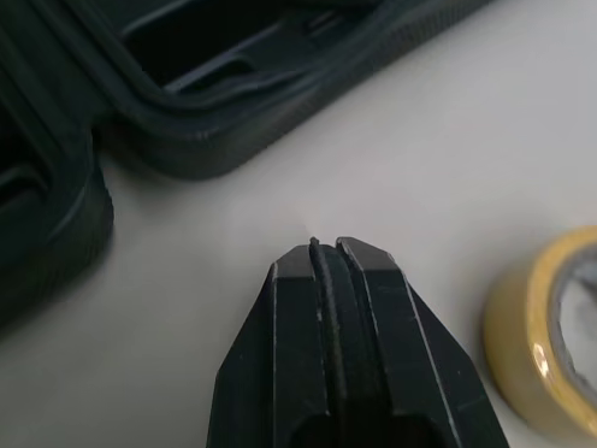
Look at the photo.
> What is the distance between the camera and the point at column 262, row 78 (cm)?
9 centimetres.
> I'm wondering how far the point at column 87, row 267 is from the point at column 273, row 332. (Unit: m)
Somewhere around 0.05 metres.
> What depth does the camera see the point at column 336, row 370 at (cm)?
Its depth is about 6 centimetres.
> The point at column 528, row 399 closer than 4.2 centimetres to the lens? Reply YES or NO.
NO
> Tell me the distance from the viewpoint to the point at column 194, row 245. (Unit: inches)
4 inches, roughly.
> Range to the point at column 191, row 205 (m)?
Looks like 0.11 metres.
